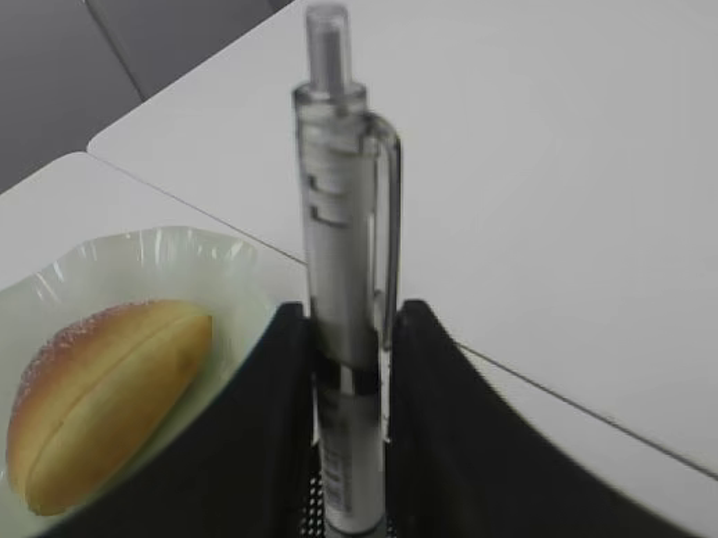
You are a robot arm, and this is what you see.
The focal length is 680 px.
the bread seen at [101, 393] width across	7.0 centimeters.
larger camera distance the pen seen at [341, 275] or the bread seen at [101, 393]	The bread.
